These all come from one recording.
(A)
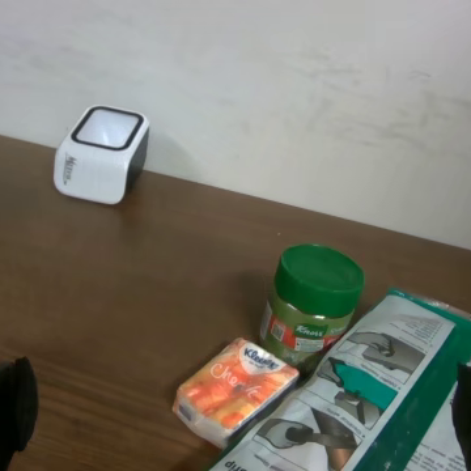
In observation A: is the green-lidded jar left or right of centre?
right
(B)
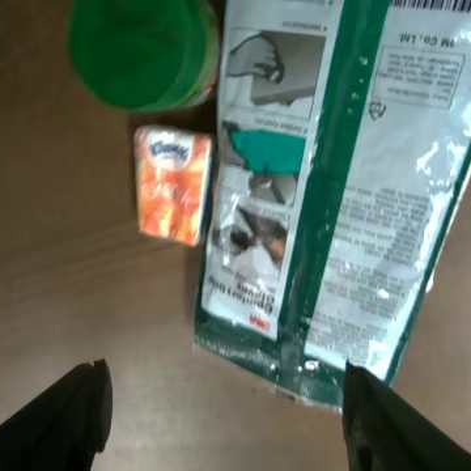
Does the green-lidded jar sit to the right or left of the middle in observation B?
left
